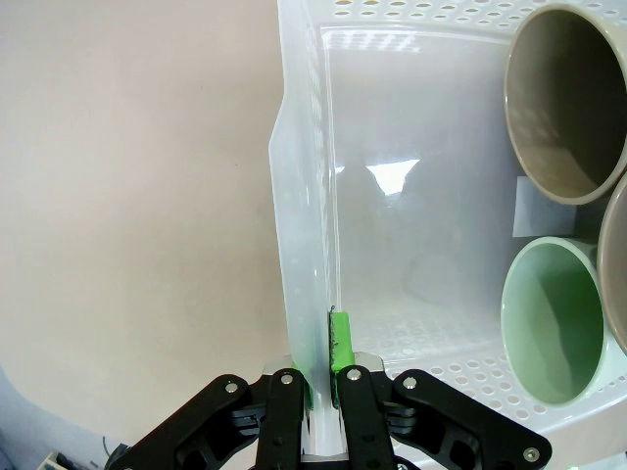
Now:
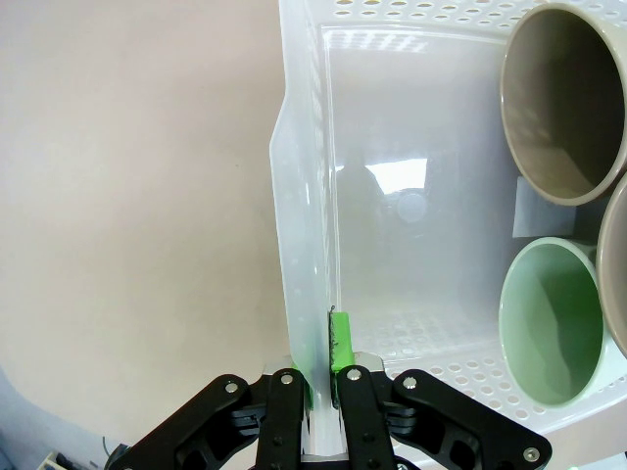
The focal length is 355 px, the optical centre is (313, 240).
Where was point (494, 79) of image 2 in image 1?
[492, 79]
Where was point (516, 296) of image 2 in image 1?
[514, 295]
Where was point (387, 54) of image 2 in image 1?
[386, 54]
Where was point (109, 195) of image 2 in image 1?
[108, 195]
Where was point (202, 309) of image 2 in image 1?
[201, 309]
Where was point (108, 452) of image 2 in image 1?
[108, 452]
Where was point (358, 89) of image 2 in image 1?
[355, 89]
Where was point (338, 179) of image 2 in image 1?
[338, 180]
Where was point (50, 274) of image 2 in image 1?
[50, 274]
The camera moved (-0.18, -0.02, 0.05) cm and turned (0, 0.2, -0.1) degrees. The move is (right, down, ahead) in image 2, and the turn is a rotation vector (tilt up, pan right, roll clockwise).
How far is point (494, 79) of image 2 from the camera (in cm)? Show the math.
Match in image 1: (492, 79)
Lens distortion: too large to triangulate
Depth by eye ≈ 18.1 cm
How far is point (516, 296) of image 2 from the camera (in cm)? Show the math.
Match in image 1: (514, 295)
Lens distortion: too large to triangulate
Depth by eye ≈ 17.9 cm
